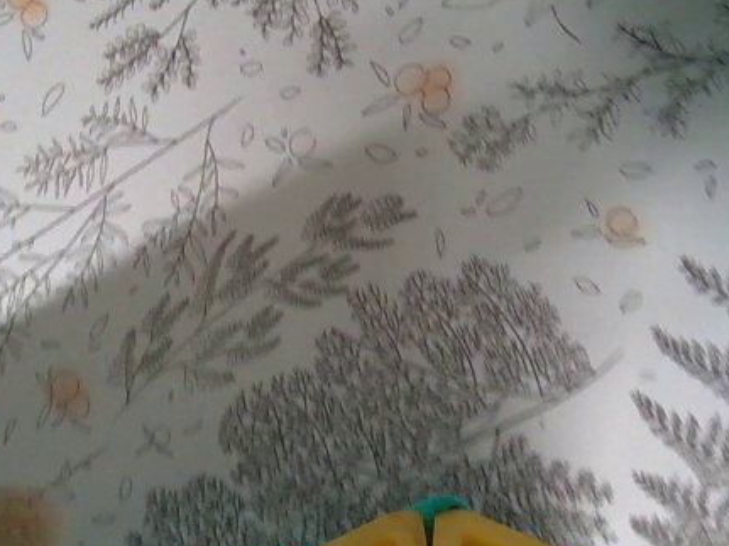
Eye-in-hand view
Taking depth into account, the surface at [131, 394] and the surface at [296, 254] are 2.7 inches apart.
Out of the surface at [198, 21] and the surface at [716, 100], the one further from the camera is the surface at [198, 21].
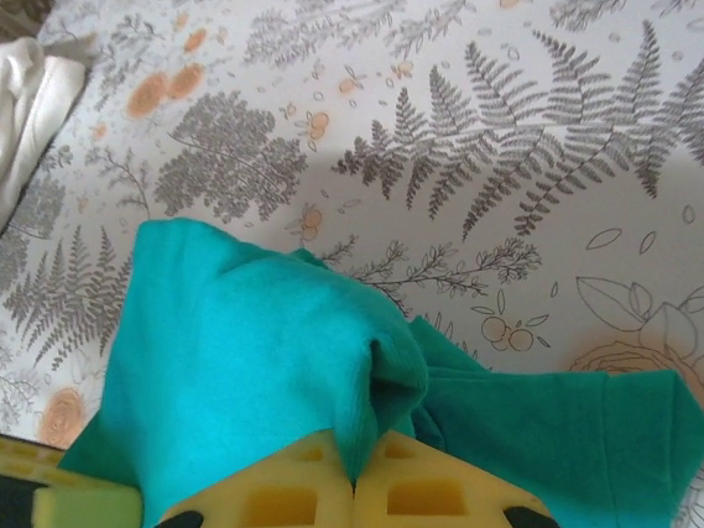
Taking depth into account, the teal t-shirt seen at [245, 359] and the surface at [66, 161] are 14.4 inches apart.
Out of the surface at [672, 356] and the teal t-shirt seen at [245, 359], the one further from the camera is the surface at [672, 356].
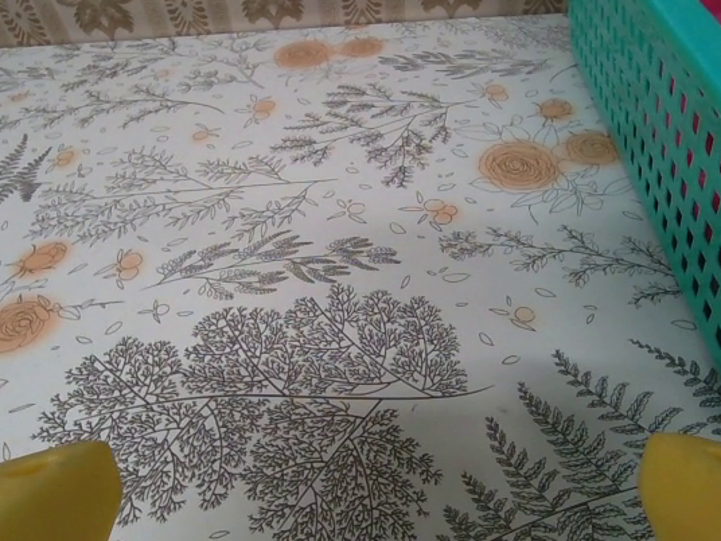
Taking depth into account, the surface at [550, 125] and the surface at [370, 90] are 4.3 inches apart.
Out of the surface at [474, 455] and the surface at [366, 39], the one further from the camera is the surface at [366, 39].
